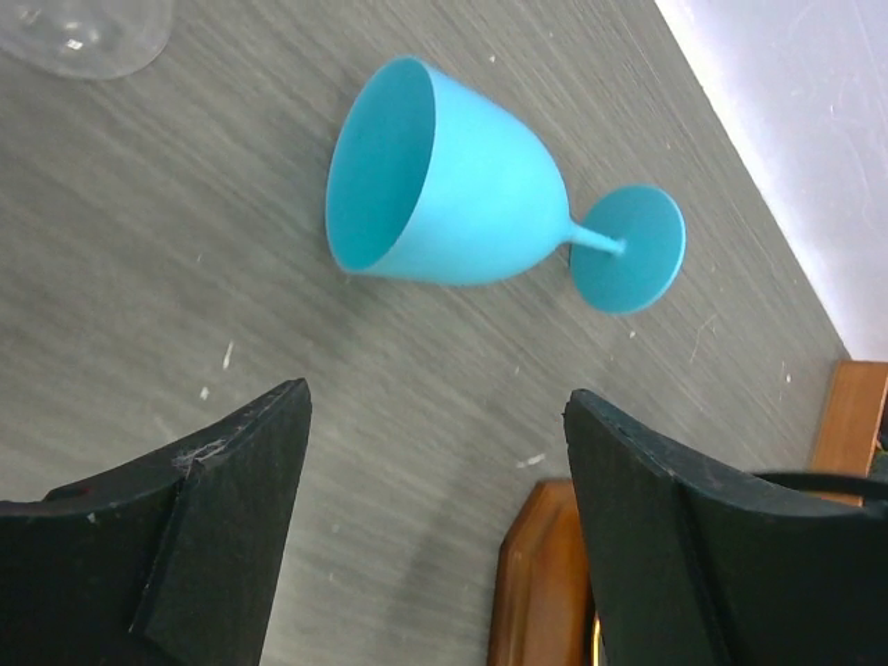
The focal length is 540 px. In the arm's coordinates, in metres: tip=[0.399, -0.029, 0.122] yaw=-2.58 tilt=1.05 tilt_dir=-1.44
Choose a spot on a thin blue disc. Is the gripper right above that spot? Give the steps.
Thin blue disc: pixel (625, 283)
Going straight down, the gripper lands at: (290, 377)
Error right in the image: about 0.182 m
Error up in the image: about 0.052 m
Image right, in the arm's axes = (cos(yaw), sin(yaw)) = (cos(-2.58), sin(-2.58)) = (-0.846, -0.533)
Image up, in the arm's axes = (-sin(yaw), cos(yaw)) = (0.533, -0.846)
Move = error right * image right + error up * image up = 0.182 * (-0.846, -0.533) + 0.052 * (0.533, -0.846) = (-0.126, -0.141) m
Target = tip + move = (0.399, -0.029) + (-0.126, -0.141) = (0.273, -0.170) m
Length of the move = sqrt((-0.126)^2 + (-0.141)^2) = 0.189 m
Lined up (within 0.02 m)? 0.189 >= 0.02, so no
